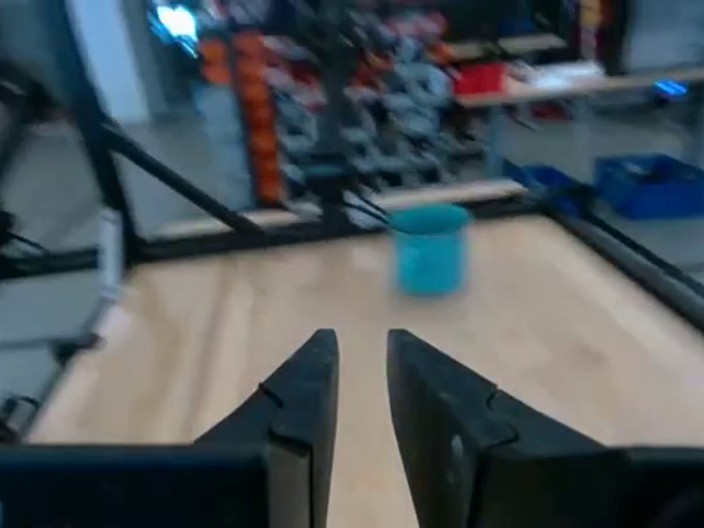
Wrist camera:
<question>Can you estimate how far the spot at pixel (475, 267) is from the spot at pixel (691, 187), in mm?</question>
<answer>2681 millimetres</answer>
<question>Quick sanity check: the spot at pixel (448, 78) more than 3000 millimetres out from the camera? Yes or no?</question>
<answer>no</answer>
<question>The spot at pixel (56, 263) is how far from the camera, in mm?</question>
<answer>802 millimetres</answer>
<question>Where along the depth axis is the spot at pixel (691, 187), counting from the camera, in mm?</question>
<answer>2746 millimetres</answer>
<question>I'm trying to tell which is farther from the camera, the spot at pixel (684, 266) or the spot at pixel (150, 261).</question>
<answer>the spot at pixel (684, 266)</answer>
